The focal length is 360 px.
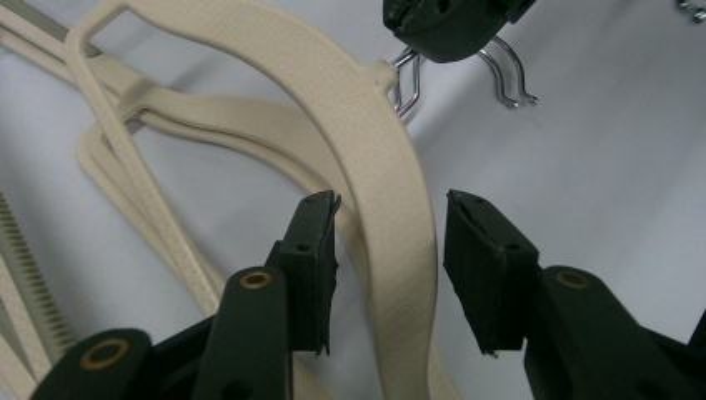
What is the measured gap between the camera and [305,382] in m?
0.116

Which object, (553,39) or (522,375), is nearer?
(522,375)

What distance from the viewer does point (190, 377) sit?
0.059 meters

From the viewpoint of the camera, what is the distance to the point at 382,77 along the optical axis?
0.095m

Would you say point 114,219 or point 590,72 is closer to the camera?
point 114,219

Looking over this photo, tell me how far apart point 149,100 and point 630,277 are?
0.195 m

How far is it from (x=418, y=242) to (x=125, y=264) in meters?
0.105

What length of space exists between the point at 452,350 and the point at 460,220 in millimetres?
60

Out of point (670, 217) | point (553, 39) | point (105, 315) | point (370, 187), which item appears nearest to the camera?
point (370, 187)

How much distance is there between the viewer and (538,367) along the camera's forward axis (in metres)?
0.065

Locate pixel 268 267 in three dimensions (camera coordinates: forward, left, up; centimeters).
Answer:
(7.1, 1.7, -1.3)

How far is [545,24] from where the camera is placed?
168 mm

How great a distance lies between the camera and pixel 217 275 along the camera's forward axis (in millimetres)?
126

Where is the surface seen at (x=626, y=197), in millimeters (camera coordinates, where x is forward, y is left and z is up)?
(143, -109, 1)

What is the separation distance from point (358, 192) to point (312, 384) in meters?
0.066

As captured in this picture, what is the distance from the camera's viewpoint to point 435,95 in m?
0.153

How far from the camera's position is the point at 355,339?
12.2 centimetres

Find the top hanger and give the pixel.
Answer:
(392, 185)
